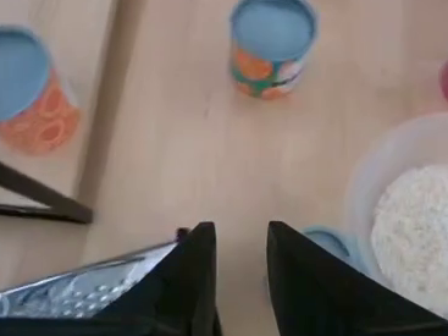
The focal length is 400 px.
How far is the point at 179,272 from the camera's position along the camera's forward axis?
74 mm

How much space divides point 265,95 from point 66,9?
6.88 inches

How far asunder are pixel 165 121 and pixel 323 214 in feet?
0.48

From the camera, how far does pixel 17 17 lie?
30.5 cm

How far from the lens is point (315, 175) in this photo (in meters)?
0.32

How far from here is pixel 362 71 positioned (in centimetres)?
34.7

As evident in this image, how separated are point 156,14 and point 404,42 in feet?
0.73

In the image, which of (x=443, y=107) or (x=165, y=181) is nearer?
(x=165, y=181)

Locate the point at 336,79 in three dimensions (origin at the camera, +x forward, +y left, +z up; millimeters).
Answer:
(343, -96, 76)

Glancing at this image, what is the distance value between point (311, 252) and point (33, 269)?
26.5 centimetres

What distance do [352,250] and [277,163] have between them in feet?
0.30

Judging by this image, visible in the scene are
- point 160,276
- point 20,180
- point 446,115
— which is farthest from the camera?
point 446,115

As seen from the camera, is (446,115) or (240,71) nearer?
(446,115)

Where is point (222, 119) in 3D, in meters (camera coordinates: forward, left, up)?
(0.330, 0.002, 0.041)

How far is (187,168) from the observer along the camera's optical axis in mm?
315

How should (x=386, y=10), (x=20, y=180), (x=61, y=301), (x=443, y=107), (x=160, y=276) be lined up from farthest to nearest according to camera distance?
(x=386, y=10)
(x=443, y=107)
(x=61, y=301)
(x=20, y=180)
(x=160, y=276)

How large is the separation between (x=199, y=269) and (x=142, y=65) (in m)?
0.30

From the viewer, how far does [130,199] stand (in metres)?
0.31

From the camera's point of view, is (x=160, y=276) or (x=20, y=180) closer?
(x=160, y=276)

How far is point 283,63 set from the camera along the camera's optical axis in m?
0.28

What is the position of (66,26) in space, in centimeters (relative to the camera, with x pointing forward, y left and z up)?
(30.3, 12.4, 11.1)

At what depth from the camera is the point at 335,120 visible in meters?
0.33

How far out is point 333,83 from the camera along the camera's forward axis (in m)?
0.34
